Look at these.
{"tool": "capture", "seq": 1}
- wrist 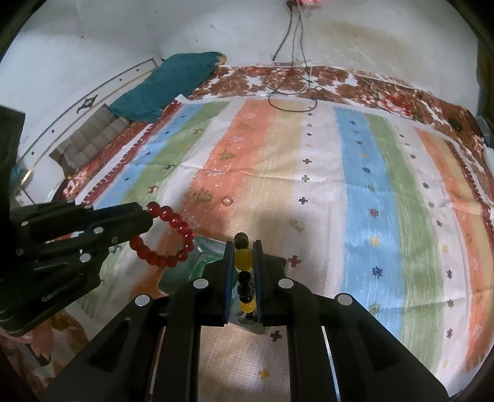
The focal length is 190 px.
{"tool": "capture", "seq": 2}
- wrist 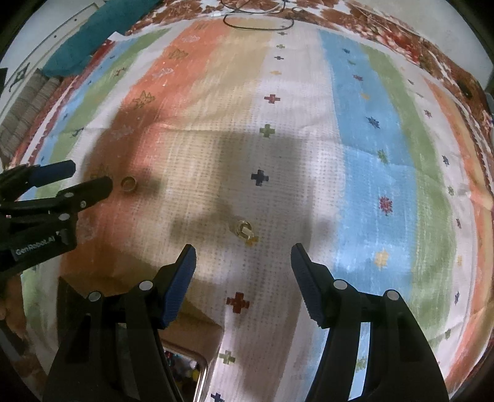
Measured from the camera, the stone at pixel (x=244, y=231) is 16.3 cm away.
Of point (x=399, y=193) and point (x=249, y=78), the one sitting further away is point (x=249, y=78).
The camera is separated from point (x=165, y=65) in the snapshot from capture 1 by 78.1 cm.
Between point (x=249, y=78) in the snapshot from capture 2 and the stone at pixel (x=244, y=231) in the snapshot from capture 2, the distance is 20.8 cm.
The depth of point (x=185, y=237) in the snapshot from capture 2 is 16.4 cm.
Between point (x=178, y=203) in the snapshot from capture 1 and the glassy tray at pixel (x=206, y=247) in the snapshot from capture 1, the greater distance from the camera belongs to point (x=178, y=203) in the snapshot from capture 1.
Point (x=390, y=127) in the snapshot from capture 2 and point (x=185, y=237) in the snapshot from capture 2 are 29.3 cm apart.
